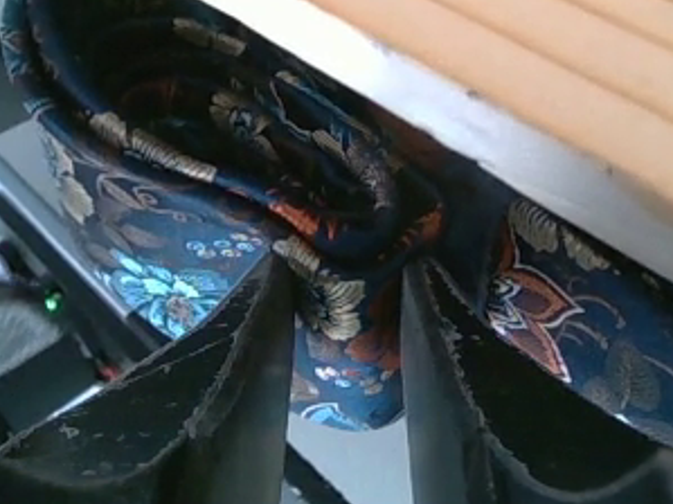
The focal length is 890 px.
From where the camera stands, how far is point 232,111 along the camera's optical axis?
15.1cm

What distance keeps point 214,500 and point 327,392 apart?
0.09 metres

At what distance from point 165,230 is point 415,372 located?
5.2 cm

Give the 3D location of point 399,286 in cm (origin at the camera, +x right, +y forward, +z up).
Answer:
(1.0, 13.7, -0.5)

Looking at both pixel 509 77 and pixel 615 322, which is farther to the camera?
pixel 615 322

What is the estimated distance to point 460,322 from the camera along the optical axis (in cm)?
11.1

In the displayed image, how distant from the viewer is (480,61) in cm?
5.9

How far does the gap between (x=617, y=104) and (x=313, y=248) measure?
0.08m

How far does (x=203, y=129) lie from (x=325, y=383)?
0.159ft

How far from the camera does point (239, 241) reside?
0.14 meters

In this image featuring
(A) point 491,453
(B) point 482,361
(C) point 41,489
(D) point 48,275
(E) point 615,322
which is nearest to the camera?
(C) point 41,489

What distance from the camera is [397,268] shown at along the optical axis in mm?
133

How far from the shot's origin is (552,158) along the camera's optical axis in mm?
54

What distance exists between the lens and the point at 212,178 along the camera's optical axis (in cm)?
14.1

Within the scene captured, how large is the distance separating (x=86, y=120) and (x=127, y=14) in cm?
2.7

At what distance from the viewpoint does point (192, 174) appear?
0.14 m

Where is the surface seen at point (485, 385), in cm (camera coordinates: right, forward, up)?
(1.5, 9.1, -1.3)

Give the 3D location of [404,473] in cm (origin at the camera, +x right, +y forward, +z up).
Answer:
(2.0, 26.2, -6.3)

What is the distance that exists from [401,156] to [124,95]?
52mm

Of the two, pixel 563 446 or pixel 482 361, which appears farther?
pixel 482 361

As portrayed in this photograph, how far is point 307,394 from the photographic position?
0.527ft

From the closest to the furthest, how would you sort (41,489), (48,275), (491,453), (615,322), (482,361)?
(41,489) → (491,453) → (482,361) → (615,322) → (48,275)

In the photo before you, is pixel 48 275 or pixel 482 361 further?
pixel 48 275
